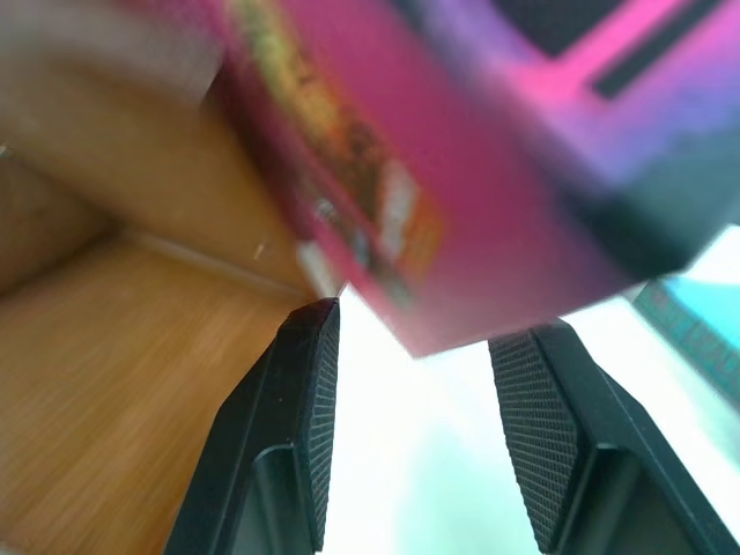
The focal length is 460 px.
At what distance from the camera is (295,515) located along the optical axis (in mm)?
64

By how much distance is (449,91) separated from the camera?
0.055 metres

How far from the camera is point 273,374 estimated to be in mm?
70

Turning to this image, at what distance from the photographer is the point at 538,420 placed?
7.1 centimetres

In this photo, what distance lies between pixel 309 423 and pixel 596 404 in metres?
0.040

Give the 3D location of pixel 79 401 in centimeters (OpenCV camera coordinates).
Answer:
(-14.1, 5.8, 21.6)

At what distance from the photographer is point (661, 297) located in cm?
41.8

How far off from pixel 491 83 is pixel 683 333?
1.432ft

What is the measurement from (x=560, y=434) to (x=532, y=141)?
4.1 cm

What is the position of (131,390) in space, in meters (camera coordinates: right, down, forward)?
(-0.121, 0.055, 0.227)

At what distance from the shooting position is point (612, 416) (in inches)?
2.41

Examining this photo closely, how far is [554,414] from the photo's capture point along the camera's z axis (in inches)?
2.60

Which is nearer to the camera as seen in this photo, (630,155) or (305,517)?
(630,155)

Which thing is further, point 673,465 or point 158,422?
point 158,422

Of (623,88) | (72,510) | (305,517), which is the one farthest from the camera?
(72,510)

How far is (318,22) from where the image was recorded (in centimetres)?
5.6

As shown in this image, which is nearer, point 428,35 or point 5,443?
point 428,35

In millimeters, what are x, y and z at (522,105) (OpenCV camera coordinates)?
(16, -19, 49)

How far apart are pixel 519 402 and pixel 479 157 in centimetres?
4.5

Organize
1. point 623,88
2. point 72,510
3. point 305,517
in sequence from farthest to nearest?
point 72,510, point 305,517, point 623,88

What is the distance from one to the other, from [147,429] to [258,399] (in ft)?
0.589

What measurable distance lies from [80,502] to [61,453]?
2.6 cm

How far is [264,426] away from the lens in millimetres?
62
